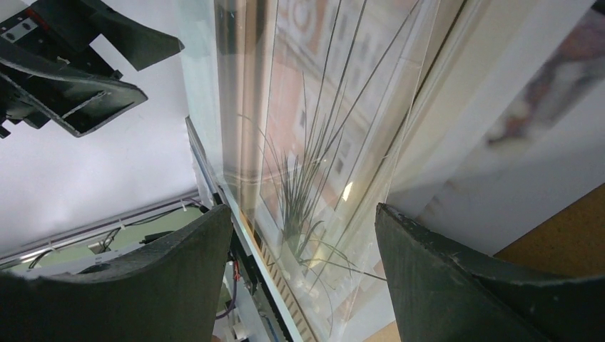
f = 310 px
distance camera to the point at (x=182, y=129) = 71.7 centimetres
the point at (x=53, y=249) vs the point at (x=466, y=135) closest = the point at (x=466, y=135)
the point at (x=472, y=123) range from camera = 9.6 centimetres
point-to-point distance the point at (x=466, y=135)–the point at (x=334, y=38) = 7.6 centimetres
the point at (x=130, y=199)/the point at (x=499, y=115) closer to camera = the point at (x=499, y=115)
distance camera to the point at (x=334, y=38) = 14.1 centimetres
